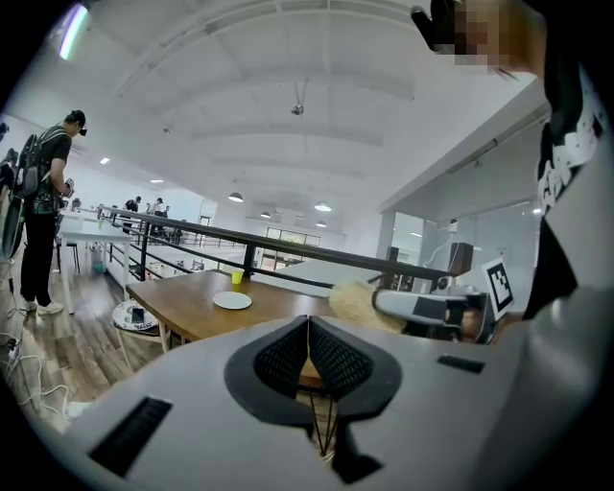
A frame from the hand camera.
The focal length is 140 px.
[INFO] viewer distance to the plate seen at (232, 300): 54 centimetres
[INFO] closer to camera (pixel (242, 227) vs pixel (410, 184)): pixel (410, 184)
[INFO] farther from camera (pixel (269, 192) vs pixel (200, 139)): pixel (269, 192)
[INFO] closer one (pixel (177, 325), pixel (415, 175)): pixel (177, 325)
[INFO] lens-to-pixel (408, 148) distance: 175 centimetres
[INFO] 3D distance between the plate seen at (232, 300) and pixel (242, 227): 572 centimetres
